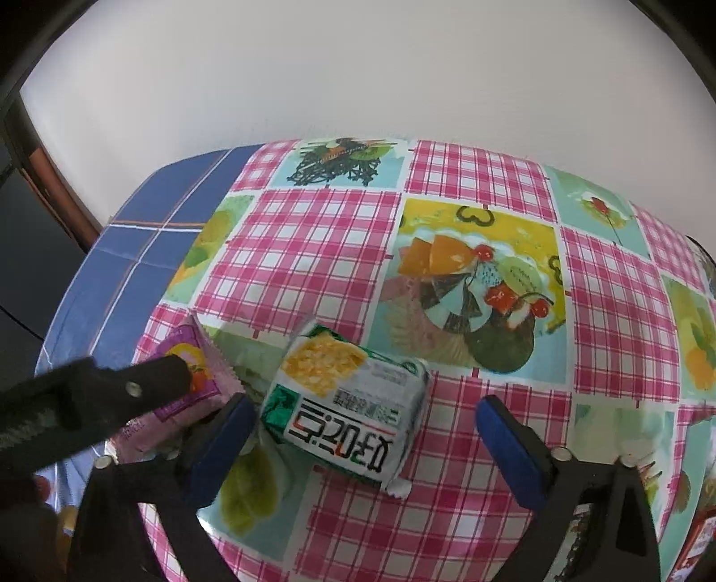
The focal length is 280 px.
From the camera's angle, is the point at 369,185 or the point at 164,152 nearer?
the point at 369,185

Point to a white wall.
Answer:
(358, 67)

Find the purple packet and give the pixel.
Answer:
(196,381)

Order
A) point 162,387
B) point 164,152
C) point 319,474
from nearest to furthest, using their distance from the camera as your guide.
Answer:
point 162,387 < point 319,474 < point 164,152

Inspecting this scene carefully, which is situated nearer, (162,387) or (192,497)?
(192,497)

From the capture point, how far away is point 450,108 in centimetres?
19.3

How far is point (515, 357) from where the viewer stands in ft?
0.423

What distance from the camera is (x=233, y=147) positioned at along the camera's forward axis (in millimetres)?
293

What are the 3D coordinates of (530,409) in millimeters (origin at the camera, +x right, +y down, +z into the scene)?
(85, 48, 116)

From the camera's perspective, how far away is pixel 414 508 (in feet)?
0.342

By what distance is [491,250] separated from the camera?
15.8 cm

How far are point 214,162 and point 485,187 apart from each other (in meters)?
0.325

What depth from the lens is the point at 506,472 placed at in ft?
0.256

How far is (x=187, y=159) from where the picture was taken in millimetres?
317

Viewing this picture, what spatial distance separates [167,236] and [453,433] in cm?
30.0

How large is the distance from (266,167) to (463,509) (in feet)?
1.010

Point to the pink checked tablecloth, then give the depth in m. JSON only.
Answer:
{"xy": [492, 201], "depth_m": 0.177}

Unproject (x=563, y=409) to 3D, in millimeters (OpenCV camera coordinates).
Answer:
(107, 50, 112)

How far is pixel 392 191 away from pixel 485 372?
0.143 m

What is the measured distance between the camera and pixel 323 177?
0.211 m
